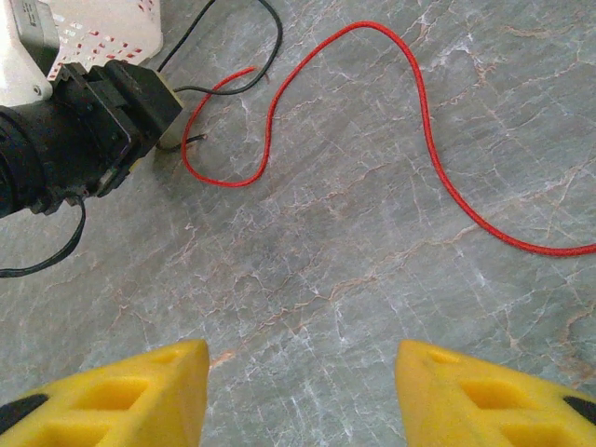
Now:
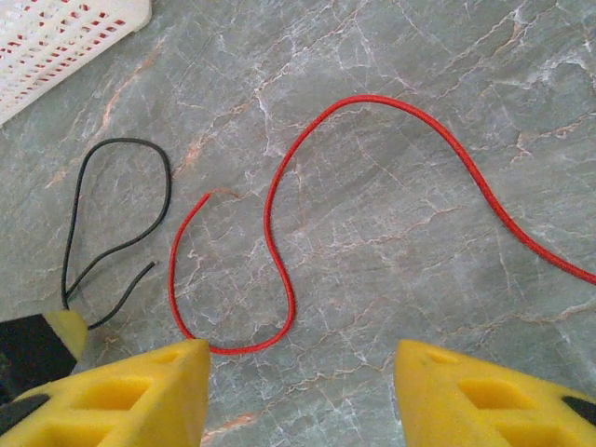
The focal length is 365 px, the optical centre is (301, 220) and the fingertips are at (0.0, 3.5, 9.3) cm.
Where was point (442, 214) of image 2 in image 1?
[373, 171]
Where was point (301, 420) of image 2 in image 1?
[269, 349]
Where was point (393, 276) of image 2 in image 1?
[338, 223]
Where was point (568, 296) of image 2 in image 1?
[461, 222]
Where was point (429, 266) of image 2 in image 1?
[364, 212]
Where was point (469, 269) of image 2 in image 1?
[392, 210]
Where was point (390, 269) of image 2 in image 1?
[336, 218]
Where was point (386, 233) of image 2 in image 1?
[332, 191]
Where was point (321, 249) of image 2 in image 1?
[286, 209]
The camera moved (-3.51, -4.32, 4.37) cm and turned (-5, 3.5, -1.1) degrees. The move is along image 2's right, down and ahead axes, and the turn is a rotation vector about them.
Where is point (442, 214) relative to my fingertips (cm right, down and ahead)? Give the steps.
Same point in image 1: (373, 171)
Lens distortion: small
With the camera's turn undone = (373, 171) rotated by (5, -3.5, 1.1) degrees = (352, 140)
Disparity in x = 352 - 442 = -90 px
Pixels from centre = 352 - 301 = 51 px
Depth = (focal length * move right - pixels from centre * move ahead) / disparity = (365 * (-3.51) - 51 * 4.37) / (-90) = (-1281.15 - 222.87) / (-90) = -1504.02 / (-90) = 16.7 cm
Right of the camera = (x - centre x) * depth / focal length = (442 - 301) * 16.7 / 365 = 6.5 cm
Down from the camera = (y - centre y) * depth / focal length = (214 - 220) * 16.7 / 365 = -0.3 cm
Offset = (right, down, depth) - fingertips = (6.5, -0.3, 16.7) - (0.0, 3.5, 9.3) = (6.5, -3.8, 7.4) cm
Is that point where the fingertips would close? no
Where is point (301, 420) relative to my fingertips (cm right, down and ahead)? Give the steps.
Same point in image 1: (269, 349)
Lens distortion: small
With the camera's turn undone = (269, 349) rotated by (5, -3.5, 1.1) degrees = (245, 314)
Disparity in y = 314 - 420 = -106 px
Pixels from centre = 314 - 220 = 94 px
Depth = (focal length * move down - pixels from centre * move ahead) / disparity = (365 * (-4.32) - 94 * 4.37) / (-106) = (-1576.8 - 410.78) / (-106) = -1987.58 / (-106) = 18.8 cm
Right of the camera = (x - centre x) * depth / focal length = (301 - 301) * 18.8 / 365 = 0.0 cm
Down from the camera = (y - centre y) * depth / focal length = (420 - 220) * 18.8 / 365 = 10.3 cm
Offset = (right, down, depth) - fingertips = (0.0, 10.3, 18.8) - (0.0, 3.5, 9.3) = (0.0, 6.8, 9.5) cm
Is that point where the fingertips would close? no
